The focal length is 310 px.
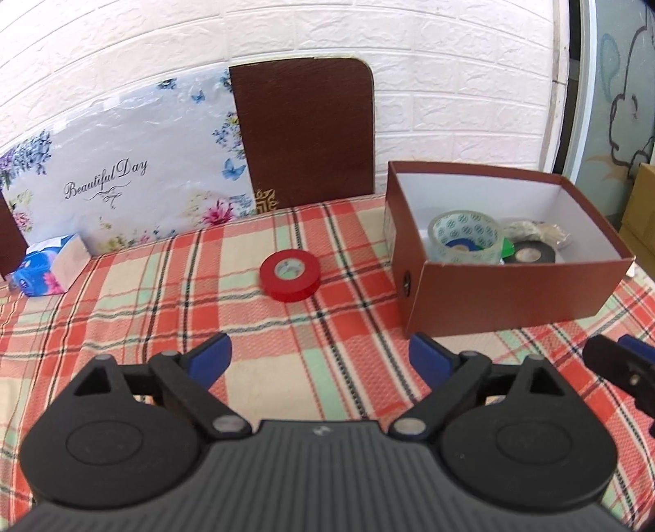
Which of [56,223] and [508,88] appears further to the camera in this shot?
[508,88]

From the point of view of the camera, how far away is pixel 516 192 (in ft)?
1.189

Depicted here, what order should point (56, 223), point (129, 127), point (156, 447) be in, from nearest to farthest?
point (156, 447)
point (129, 127)
point (56, 223)

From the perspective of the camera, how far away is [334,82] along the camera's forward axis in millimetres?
400

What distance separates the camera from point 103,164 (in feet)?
1.238

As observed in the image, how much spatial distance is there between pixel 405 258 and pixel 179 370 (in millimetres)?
247

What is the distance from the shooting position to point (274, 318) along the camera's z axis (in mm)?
325

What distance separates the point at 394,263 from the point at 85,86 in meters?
0.533

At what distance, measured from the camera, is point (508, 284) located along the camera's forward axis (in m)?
0.227

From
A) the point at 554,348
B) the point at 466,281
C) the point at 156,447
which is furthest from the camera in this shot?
the point at 554,348

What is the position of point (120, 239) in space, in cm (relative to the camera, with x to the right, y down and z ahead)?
(-35.2, -4.4, 46.0)

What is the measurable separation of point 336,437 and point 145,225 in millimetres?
512

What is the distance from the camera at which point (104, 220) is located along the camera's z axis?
1.408ft

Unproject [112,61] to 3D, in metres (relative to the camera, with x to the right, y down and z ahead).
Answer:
(-0.312, -0.307, 0.304)

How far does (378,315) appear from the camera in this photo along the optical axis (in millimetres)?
319

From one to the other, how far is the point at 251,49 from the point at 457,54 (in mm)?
359

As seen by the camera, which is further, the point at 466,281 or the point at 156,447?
the point at 466,281

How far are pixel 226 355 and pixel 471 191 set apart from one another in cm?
37.0

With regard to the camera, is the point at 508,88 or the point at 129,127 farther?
the point at 508,88

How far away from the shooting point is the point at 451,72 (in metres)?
0.434

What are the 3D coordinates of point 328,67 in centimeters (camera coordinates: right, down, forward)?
(1.5, -29.1, 38.5)

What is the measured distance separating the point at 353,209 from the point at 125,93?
0.404 meters

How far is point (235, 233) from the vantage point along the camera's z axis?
1.466 feet
